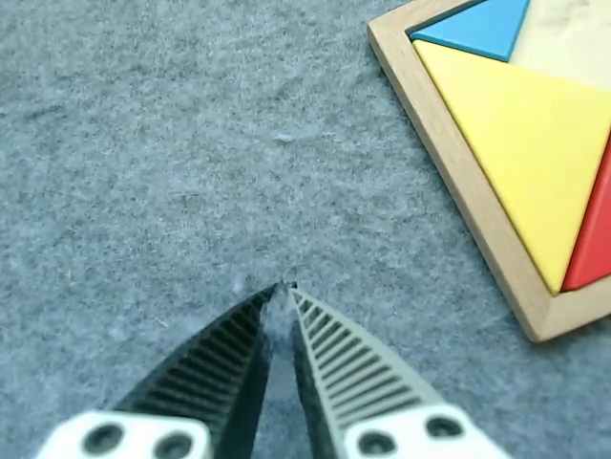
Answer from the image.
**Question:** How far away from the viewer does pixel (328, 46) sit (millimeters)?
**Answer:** ~170 mm.

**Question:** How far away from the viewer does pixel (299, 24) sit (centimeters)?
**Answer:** ~17.4 cm.

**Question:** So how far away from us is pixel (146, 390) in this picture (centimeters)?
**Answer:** ~8.5 cm.

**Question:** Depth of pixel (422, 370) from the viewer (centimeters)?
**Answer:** ~14.0 cm.

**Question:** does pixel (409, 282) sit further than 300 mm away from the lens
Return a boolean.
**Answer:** False

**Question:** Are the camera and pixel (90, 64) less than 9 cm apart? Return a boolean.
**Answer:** False

